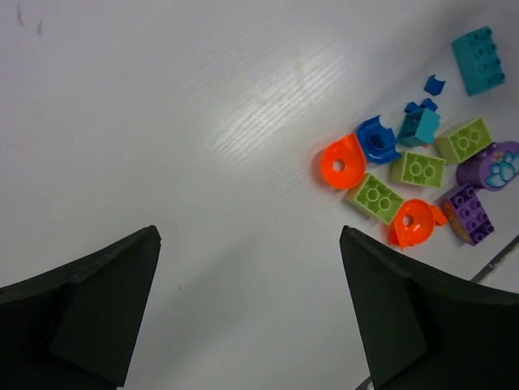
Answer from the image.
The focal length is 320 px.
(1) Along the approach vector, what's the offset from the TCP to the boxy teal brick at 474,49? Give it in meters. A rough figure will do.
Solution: I'd say 0.25 m.
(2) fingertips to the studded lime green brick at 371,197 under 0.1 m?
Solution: nope
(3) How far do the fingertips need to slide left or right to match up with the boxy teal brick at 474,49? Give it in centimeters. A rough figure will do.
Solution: About 23 cm to the right.
